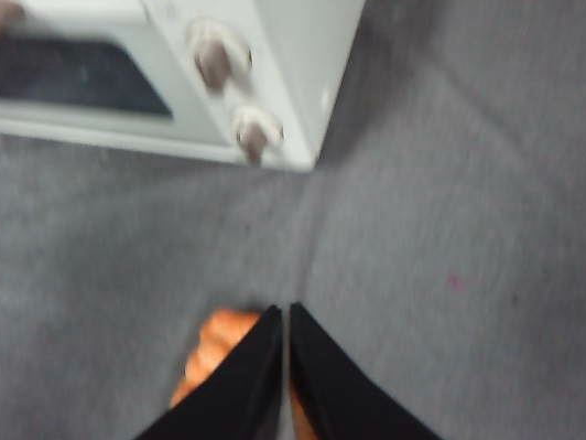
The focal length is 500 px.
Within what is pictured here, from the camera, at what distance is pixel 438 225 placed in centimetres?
36.4

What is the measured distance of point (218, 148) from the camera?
38.2cm

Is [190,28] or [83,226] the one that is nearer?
[190,28]

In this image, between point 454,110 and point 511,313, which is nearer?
point 511,313

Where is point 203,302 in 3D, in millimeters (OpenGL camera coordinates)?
(-67, -62, -373)

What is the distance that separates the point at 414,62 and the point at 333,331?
0.244m

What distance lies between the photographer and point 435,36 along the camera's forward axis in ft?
1.445

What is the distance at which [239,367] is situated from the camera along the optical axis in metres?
0.090

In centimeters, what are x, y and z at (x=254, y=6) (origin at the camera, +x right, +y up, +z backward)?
(-1.8, 10.2, -23.3)

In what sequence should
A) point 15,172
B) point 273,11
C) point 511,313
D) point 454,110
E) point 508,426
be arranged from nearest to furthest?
point 273,11
point 508,426
point 511,313
point 454,110
point 15,172

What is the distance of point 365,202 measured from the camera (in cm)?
38.4

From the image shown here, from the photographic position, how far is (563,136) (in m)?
0.375

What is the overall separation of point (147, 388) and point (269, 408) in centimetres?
28.6

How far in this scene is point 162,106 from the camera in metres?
0.353

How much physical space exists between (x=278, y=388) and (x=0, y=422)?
345 mm

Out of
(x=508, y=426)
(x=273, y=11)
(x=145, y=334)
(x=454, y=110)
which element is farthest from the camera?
(x=454, y=110)

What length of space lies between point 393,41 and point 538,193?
18.8cm

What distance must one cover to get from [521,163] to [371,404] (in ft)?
1.116

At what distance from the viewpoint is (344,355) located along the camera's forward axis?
0.314ft

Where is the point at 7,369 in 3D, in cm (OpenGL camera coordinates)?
(-21.7, -11.4, -37.9)

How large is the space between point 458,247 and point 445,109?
121 millimetres

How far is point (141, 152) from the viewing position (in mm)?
449

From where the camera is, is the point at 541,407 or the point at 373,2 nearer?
the point at 541,407
